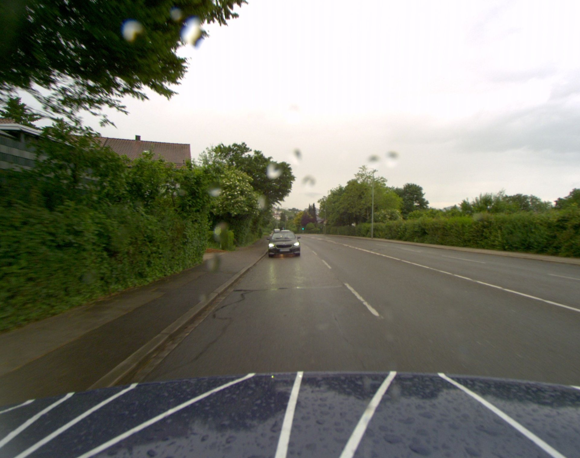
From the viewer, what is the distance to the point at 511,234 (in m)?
16.3

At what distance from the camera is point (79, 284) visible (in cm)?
526

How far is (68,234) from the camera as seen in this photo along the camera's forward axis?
205 inches

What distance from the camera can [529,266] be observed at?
33.1 ft

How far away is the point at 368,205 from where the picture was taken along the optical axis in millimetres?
52193

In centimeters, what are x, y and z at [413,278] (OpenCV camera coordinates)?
(365, 146, 792)

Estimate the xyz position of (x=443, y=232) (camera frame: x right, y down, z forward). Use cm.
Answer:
(1366, 35, 2382)

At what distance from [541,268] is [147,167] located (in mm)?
14000

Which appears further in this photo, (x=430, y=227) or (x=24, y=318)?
(x=430, y=227)

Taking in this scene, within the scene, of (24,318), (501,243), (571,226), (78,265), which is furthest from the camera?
(501,243)

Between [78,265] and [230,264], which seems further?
[230,264]

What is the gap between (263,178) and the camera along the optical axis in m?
25.6

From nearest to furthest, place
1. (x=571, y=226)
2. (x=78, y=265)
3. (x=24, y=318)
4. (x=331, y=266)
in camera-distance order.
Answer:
(x=24, y=318) < (x=78, y=265) < (x=331, y=266) < (x=571, y=226)

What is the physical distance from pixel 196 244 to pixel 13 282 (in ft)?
22.3

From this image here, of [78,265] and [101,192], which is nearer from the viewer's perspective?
[78,265]

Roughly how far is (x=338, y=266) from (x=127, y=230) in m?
7.26

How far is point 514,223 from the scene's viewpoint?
16.3 metres

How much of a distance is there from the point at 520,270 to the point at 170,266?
11691 millimetres

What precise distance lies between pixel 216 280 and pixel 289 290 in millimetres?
2595

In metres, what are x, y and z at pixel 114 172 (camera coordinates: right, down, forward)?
(-4.37, -1.39, 7.08)

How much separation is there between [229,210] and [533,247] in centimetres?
1888

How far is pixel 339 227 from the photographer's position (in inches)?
2603

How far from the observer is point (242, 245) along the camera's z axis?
22.8 m
